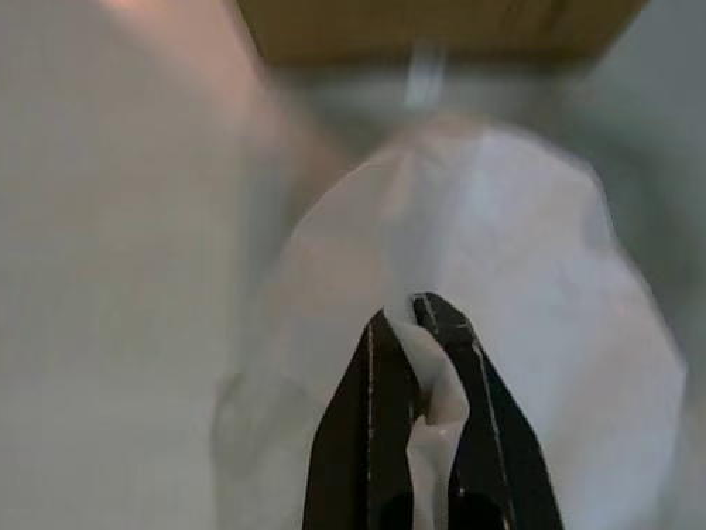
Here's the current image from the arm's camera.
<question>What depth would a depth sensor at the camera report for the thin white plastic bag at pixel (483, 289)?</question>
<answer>142 mm</answer>
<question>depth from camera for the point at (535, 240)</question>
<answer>154 mm</answer>
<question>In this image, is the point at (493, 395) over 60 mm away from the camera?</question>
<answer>yep</answer>
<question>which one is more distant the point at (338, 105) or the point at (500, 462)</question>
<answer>the point at (338, 105)</answer>
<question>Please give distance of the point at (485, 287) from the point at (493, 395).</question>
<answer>68 mm</answer>
